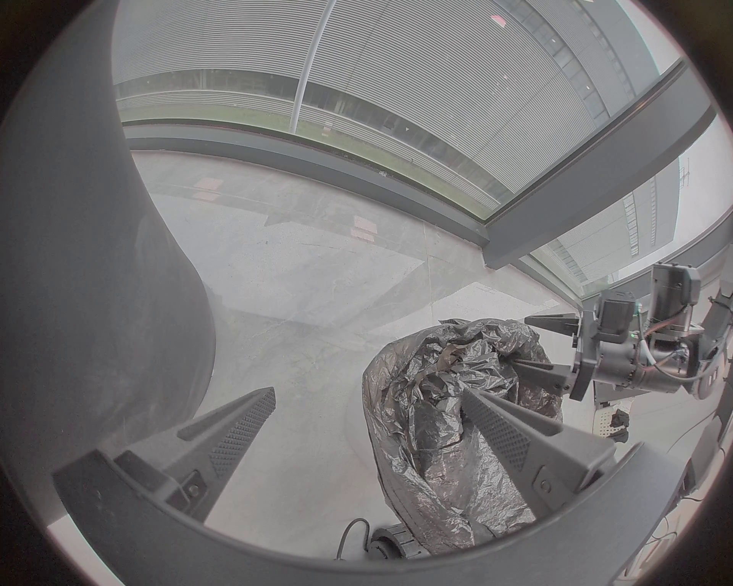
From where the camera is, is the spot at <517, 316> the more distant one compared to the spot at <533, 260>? No.
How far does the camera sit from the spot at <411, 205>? 19.7 inches.
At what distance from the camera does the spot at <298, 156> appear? 15.1 inches.
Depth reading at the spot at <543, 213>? 16.6 inches.
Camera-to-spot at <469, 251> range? 23.1 inches.
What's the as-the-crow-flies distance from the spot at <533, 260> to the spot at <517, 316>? 15.1 inches.
